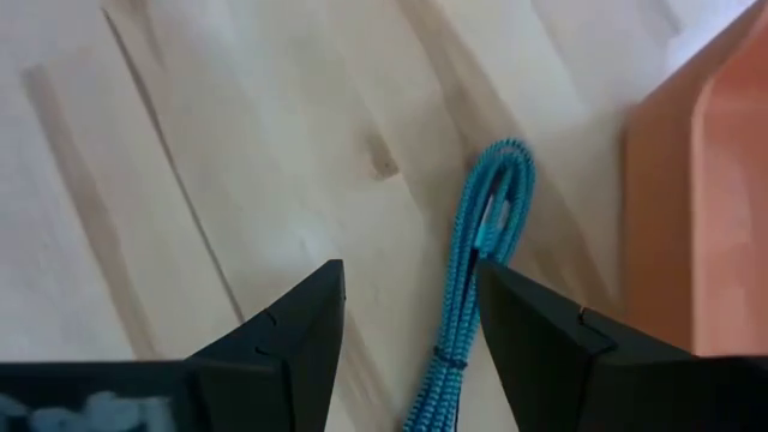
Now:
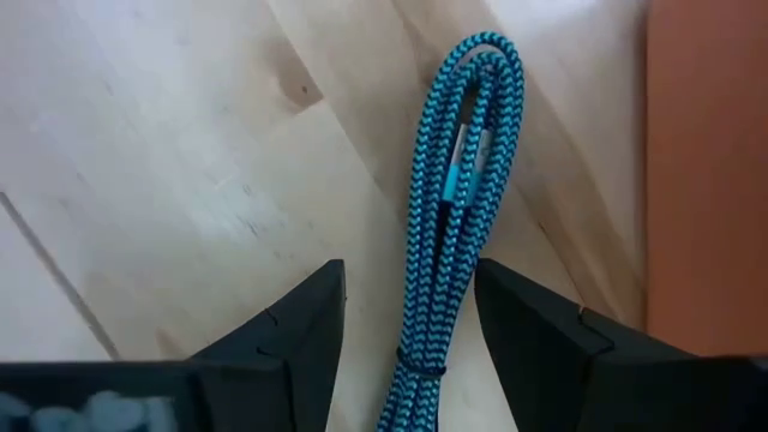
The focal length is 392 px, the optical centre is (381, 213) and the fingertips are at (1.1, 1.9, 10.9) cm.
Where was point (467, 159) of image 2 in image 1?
[493, 219]
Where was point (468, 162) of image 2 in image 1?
[493, 221]
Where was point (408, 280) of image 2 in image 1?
[446, 298]
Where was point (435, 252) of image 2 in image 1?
[466, 280]
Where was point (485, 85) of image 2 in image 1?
[507, 172]
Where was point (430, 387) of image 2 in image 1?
[454, 374]
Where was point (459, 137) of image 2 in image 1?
[488, 204]
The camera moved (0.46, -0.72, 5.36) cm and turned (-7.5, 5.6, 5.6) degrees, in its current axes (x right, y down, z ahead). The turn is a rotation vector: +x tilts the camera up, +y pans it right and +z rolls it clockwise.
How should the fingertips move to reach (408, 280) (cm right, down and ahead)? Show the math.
Same point in image 1: (446, 298)
Lens distortion: small
Without the rotation = (446, 298) rotated by (7.5, -5.6, -5.6) degrees = (412, 240)
Disparity in y = 240 - 280 = -40 px
Pixels from centre = 240 - 213 = 27 px
Depth = (focal length * move down - pixels from centre * move ahead) / disparity = (392 * (-0.72) - 27 * 5.36) / (-40) = (-282.24 - 144.72) / (-40) = -426.96 / (-40) = 10.7 cm
Right of the camera = (x - centre x) * depth / focal length = (408 - 381) * 10.7 / 392 = 0.7 cm
Down from the camera = (y - centre y) * depth / focal length = (280 - 213) * 10.7 / 392 = 1.8 cm
From the fingertips = (right, down, depth) - fingertips = (0.7, 1.8, 10.7) - (1.1, 1.9, 10.9) = (-0.4, -0.1, -0.2) cm
Would the fingertips close on that exact spot? yes
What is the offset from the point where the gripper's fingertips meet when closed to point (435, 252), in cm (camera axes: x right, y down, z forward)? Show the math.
Same point in image 1: (466, 280)
Lens distortion: small
Without the rotation = (466, 280) rotated by (7.5, -5.6, -5.6) degrees = (429, 221)
Disparity in y = 221 - 252 = -31 px
Pixels from centre = 221 - 213 = 8 px
Depth = (focal length * move down - pixels from centre * move ahead) / disparity = (392 * (-0.72) - 8 * 5.36) / (-31) = (-282.24 - 42.88) / (-31) = -325.12 / (-31) = 10.5 cm
Right of the camera = (x - centre x) * depth / focal length = (435 - 381) * 10.5 / 392 = 1.4 cm
Down from the camera = (y - centre y) * depth / focal length = (252 - 213) * 10.5 / 392 = 1.0 cm
From the fingertips = (right, down, depth) - fingertips = (1.4, 1.0, 10.5) - (1.1, 1.9, 10.9) = (0.3, -0.9, -0.4) cm
Would the fingertips close on that exact spot? yes
